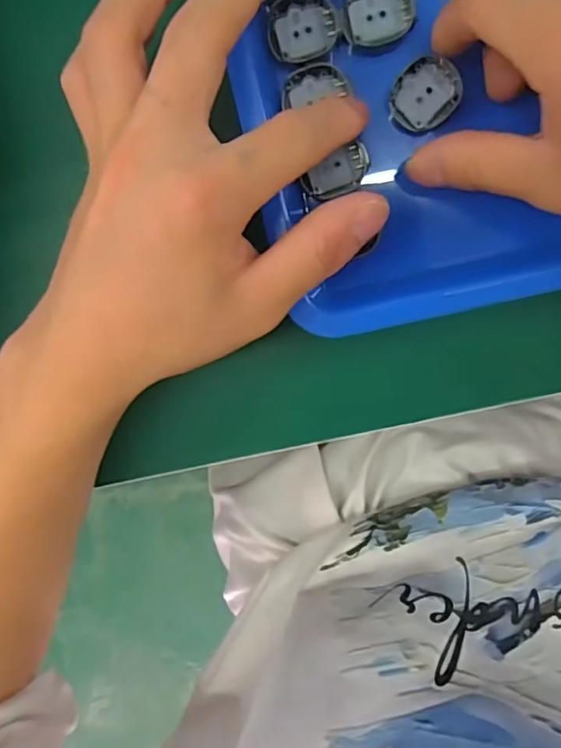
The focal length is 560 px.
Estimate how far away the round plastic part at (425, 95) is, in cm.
22.5
